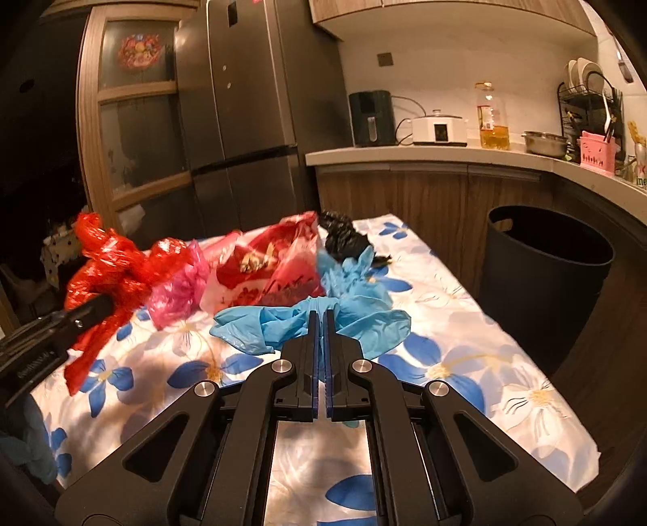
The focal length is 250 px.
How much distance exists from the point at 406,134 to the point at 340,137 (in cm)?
36.1

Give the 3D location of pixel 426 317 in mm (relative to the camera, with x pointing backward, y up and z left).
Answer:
(-242, -65, -114)

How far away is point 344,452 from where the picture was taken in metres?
0.13

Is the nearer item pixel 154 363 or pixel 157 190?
pixel 154 363

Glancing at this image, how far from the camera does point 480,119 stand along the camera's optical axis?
2.746 feet

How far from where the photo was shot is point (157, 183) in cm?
108.3

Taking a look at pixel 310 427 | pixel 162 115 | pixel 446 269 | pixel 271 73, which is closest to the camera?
pixel 310 427

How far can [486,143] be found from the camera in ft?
2.84

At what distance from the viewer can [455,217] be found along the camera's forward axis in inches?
31.57

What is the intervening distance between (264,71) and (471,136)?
1074 mm

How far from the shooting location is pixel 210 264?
0.34 m

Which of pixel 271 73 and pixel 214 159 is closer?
pixel 271 73

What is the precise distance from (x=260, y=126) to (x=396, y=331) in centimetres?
96.7

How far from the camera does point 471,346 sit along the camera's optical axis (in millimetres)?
193

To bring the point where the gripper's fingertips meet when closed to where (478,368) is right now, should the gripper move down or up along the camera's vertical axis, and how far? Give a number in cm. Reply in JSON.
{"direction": "down", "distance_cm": 6.2}

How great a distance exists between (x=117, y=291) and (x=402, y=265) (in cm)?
36.0

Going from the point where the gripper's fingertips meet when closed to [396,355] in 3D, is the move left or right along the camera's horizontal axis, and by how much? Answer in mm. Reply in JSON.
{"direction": "right", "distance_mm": 68}

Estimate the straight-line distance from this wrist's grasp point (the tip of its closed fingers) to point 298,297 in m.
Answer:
0.11

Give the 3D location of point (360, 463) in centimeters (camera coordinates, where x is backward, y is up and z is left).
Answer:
(-12.3, -14.1, -2.8)

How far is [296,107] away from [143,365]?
1.00 meters

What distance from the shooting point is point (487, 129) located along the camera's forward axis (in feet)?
2.69

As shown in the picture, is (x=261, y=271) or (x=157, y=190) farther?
(x=157, y=190)

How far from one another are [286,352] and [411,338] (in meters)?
0.17

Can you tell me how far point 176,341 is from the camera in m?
0.24

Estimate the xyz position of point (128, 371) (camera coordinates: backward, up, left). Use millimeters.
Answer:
(-190, -127, 213)

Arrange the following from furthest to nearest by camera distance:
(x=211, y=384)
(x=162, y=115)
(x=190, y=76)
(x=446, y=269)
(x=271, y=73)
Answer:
(x=162, y=115)
(x=190, y=76)
(x=271, y=73)
(x=446, y=269)
(x=211, y=384)

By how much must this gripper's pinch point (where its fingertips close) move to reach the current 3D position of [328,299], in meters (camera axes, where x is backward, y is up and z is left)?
(-0.009, 0.013, -0.004)
